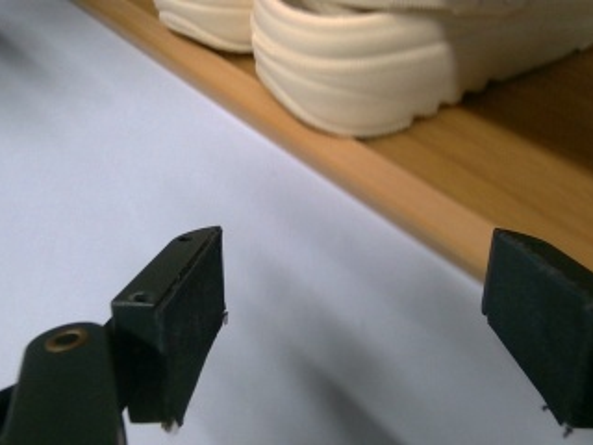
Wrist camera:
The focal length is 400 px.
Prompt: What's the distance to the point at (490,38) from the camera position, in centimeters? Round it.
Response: 17

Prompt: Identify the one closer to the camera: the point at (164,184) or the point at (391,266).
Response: point at (391,266)

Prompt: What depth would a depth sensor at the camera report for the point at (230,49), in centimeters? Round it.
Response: 22

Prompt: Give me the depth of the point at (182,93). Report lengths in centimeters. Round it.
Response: 22

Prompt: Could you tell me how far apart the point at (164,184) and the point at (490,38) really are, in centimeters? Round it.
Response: 16

